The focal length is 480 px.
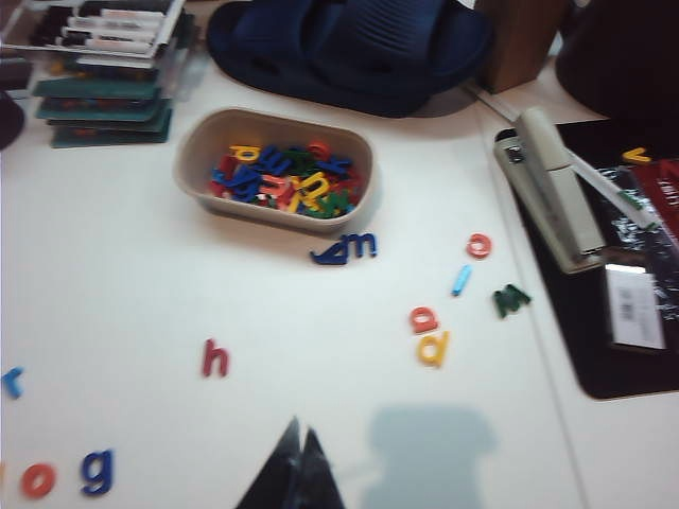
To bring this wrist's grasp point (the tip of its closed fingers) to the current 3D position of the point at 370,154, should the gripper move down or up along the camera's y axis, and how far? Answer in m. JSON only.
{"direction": "up", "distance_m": 0.132}

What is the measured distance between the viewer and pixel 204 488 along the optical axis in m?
0.37

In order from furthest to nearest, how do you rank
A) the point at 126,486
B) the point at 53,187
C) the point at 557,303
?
the point at 53,187
the point at 557,303
the point at 126,486

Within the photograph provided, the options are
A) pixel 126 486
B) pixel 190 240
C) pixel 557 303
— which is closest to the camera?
pixel 126 486

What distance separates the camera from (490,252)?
462 mm

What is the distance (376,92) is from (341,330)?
0.26m

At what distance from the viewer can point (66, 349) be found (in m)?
0.43

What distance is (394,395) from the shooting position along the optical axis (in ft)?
1.32

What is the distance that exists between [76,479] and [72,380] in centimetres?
8.1

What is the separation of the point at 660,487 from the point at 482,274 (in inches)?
8.32

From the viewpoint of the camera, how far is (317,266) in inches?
18.06

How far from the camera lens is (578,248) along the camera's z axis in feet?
1.39

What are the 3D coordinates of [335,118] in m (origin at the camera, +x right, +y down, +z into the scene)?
(-0.011, -0.152, 0.545)

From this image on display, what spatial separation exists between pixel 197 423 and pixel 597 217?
1.340 ft

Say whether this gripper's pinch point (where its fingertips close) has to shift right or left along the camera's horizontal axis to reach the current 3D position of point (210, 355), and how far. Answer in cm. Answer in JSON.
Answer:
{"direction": "left", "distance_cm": 10.7}

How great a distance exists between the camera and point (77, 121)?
52.5 cm

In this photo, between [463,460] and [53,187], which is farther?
[53,187]

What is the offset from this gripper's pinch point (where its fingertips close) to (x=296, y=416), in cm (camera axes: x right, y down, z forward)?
(-3.1, 9.6, 29.9)

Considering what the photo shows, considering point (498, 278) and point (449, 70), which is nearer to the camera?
point (498, 278)

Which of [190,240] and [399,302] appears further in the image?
[190,240]

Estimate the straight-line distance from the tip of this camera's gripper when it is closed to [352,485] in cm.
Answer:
30.8

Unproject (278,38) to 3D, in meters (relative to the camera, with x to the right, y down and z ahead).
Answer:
(-0.072, -0.230, 0.521)

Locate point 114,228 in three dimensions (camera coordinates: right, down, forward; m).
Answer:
(-0.231, -0.024, 0.484)

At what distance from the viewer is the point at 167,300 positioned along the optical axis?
0.45m

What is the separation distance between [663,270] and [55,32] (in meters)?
0.65

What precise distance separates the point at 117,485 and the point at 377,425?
20.6 centimetres

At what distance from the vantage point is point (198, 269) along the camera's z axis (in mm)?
460
